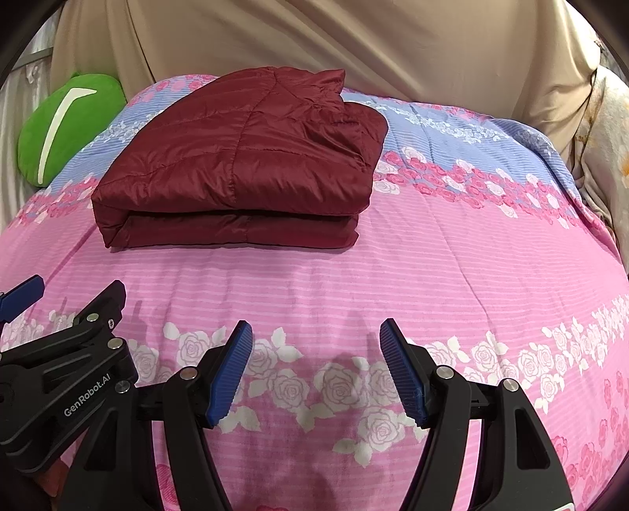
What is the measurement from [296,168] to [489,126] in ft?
2.096

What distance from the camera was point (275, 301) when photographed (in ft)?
0.468

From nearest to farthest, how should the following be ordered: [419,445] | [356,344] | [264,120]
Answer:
[419,445] < [356,344] < [264,120]

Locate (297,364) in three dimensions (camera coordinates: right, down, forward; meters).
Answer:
(-0.009, 0.052, 0.120)

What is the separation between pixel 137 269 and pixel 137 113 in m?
0.482

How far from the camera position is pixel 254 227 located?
153 mm

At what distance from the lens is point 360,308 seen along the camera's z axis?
0.472ft

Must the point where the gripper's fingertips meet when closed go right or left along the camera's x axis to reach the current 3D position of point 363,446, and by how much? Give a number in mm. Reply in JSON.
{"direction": "right", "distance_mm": 22}

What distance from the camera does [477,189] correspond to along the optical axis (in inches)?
11.23

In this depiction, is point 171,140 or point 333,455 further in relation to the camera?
point 171,140

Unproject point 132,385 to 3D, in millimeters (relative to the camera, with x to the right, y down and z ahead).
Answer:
(-66, 43, 60)

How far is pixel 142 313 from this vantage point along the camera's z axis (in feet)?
0.418

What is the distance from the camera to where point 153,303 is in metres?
0.133

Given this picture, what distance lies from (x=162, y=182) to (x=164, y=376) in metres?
0.117

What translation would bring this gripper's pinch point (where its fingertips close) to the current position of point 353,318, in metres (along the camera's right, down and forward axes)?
(0.021, -0.005, 0.009)

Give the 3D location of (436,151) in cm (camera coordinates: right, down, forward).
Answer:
(20.5, -19.1, 34.4)

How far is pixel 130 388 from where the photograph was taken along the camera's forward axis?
0.058 meters

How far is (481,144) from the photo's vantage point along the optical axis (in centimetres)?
39.7

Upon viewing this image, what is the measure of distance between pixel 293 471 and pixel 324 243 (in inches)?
5.45

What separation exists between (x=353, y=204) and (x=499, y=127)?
0.674m

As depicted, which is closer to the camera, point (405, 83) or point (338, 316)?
point (338, 316)

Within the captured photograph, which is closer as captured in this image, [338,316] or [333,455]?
[333,455]

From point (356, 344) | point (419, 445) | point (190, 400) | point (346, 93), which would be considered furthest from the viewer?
point (346, 93)

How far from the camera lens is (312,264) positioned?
163 millimetres

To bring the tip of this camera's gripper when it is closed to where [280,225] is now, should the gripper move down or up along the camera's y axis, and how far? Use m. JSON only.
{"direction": "up", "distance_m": 0.061}

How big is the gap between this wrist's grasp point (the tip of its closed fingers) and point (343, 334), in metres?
0.015

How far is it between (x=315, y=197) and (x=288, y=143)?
0.161 feet
